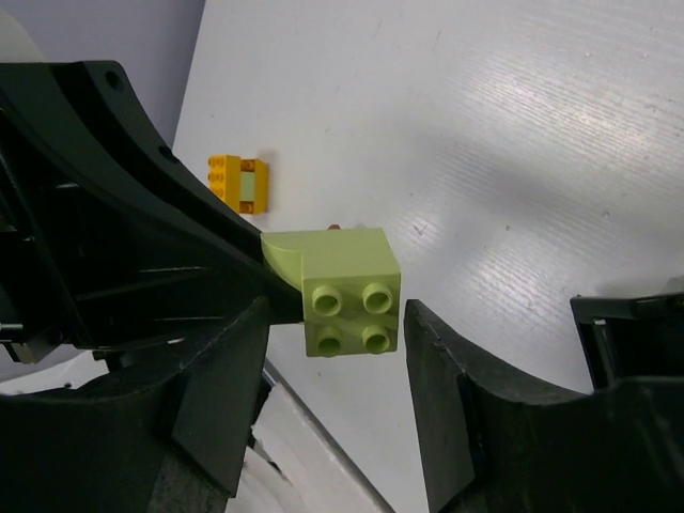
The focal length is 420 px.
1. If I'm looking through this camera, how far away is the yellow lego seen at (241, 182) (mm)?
455 mm
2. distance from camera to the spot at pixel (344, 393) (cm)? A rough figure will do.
42 cm
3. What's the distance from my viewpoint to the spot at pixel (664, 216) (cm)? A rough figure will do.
24 cm
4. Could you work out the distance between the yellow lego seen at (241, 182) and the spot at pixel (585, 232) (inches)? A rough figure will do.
13 in
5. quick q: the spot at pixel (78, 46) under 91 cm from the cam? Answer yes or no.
Yes
